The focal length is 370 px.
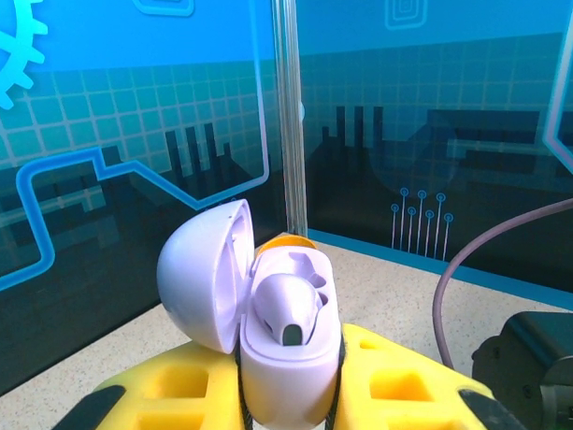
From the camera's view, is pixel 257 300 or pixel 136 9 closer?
pixel 257 300

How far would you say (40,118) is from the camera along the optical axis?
0.47 m

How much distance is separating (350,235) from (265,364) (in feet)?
2.71

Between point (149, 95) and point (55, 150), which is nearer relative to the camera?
point (55, 150)

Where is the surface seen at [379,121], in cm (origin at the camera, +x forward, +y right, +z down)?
(73.2, 18.8, -18.7)

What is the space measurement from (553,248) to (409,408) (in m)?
0.71

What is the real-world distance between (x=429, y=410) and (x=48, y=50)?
1.915 ft

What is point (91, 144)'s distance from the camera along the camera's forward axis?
529 mm

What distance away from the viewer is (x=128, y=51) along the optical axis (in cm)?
55.0

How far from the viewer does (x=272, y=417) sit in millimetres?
68

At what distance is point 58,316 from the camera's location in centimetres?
53.2

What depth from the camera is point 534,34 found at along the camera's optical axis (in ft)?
1.77

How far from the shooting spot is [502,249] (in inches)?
26.22

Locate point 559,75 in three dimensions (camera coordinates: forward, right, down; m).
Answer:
(0.536, 0.405, -0.207)

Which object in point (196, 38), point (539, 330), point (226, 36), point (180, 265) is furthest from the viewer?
point (226, 36)

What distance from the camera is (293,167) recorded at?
0.88 m

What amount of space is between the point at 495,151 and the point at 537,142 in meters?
0.06

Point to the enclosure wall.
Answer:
(435, 113)
